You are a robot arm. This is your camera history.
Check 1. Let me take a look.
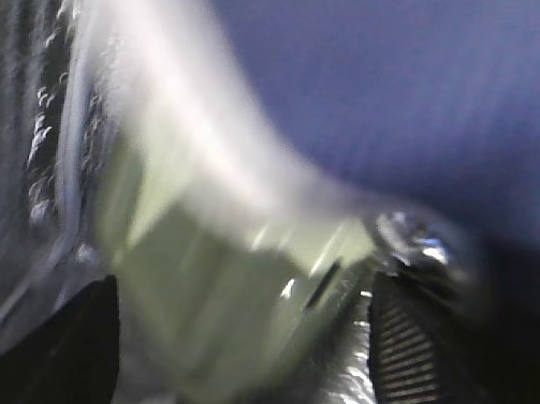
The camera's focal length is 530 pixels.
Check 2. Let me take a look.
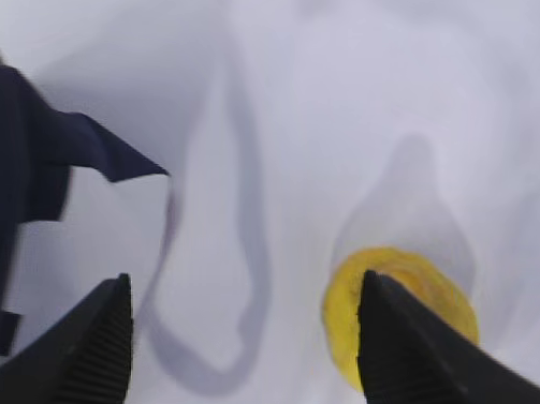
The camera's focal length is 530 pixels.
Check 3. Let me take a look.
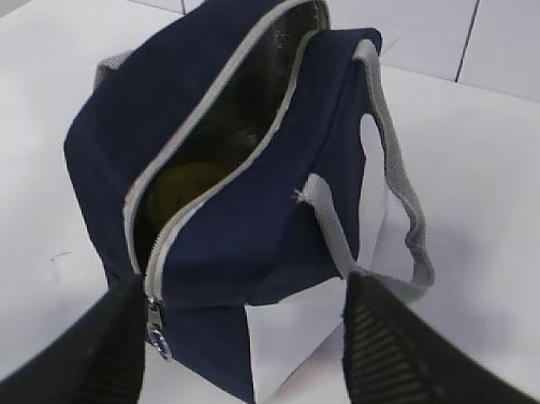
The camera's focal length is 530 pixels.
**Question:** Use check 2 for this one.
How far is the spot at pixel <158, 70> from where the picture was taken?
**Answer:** About 404mm.

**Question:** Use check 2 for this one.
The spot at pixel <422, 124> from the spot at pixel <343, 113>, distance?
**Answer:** About 49mm.

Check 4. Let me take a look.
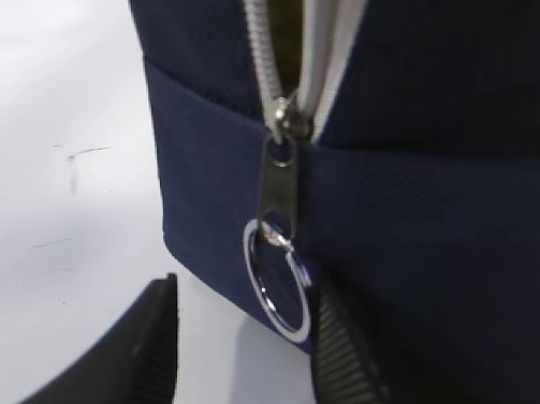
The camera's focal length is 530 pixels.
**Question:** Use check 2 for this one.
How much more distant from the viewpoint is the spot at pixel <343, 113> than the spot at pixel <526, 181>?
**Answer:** About 45mm.

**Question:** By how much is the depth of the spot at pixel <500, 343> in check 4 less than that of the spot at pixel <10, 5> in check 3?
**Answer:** 982mm.

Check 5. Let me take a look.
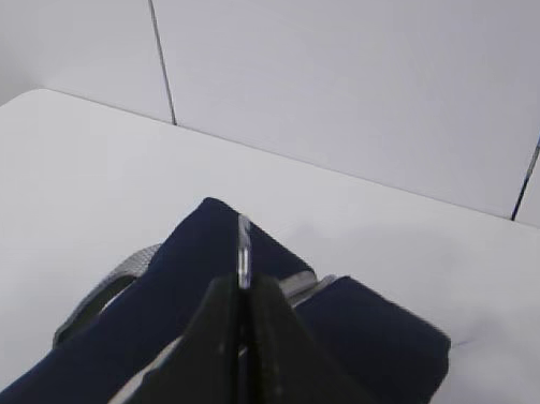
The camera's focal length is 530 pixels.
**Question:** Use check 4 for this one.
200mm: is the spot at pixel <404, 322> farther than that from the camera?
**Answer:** No.

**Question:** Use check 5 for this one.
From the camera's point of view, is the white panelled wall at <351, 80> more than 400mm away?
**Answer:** Yes.

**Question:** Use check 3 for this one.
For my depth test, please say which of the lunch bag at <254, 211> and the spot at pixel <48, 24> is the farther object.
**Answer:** The spot at pixel <48, 24>.

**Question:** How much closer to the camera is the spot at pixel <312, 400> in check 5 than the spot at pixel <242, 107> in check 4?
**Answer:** 35mm.

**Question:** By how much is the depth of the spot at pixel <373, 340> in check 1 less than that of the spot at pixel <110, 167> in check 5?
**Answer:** 510mm.

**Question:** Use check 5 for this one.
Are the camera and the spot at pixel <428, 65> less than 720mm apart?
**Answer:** Yes.

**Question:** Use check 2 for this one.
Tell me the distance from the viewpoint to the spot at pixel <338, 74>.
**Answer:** About 349mm.

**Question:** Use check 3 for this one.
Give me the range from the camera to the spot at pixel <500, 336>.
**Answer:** About 409mm.

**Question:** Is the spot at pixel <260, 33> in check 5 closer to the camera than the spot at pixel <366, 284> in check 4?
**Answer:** No.

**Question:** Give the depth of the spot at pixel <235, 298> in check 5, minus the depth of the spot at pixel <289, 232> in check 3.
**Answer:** -138mm.

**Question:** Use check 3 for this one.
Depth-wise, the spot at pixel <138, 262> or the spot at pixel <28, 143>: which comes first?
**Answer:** The spot at pixel <138, 262>.

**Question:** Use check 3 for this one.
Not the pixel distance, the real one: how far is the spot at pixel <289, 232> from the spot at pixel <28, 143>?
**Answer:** About 451mm.

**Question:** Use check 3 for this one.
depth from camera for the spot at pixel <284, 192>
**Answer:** About 250mm.

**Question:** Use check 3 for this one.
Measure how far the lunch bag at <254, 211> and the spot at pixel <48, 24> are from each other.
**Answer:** About 690mm.

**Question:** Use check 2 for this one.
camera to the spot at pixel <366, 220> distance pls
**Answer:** About 326mm.

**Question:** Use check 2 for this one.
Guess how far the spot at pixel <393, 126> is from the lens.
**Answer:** About 330mm.

